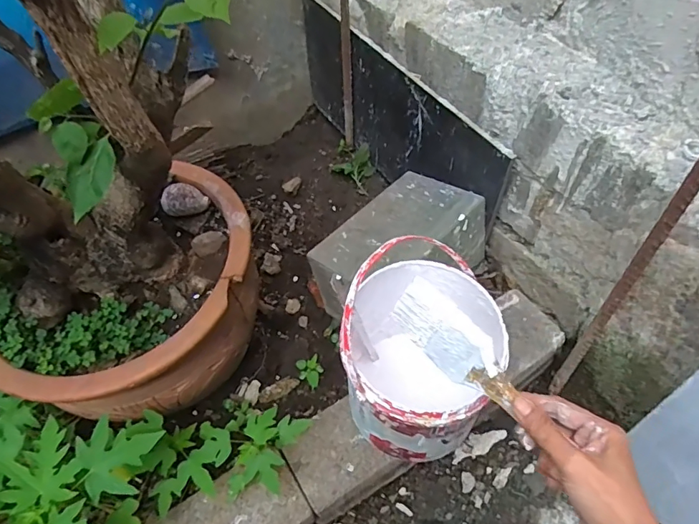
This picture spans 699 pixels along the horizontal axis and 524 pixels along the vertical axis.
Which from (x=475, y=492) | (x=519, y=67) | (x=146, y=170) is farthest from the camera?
(x=475, y=492)

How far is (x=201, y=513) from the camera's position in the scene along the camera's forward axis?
585 mm

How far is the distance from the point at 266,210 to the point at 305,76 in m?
0.356

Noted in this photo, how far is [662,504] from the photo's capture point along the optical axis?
59.7 cm

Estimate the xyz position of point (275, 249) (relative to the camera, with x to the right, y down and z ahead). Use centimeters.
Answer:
(-14.6, -2.5, 93.2)

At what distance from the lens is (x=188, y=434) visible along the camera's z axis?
24.13 inches

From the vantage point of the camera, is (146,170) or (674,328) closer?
(146,170)

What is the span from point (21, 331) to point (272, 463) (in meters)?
0.337

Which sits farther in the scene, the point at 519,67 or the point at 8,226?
the point at 519,67

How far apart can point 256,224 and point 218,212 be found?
281mm

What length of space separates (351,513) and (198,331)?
14.31 inches

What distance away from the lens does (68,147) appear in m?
0.405

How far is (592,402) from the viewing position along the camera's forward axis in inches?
28.22

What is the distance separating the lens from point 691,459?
1.692 feet

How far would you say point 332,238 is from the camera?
0.737 m

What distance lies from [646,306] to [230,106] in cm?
88.5

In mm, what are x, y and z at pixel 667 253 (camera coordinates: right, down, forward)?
(338, -9, 502)

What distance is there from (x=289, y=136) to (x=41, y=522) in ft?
3.018

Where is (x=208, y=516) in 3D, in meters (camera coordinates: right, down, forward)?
(-0.173, 0.312, 0.580)

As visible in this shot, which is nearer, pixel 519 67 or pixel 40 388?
pixel 40 388

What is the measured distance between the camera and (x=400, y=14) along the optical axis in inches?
31.21

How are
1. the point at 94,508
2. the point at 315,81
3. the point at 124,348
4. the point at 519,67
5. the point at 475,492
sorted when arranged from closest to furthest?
the point at 94,508 → the point at 124,348 → the point at 519,67 → the point at 475,492 → the point at 315,81

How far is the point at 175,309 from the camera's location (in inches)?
24.66
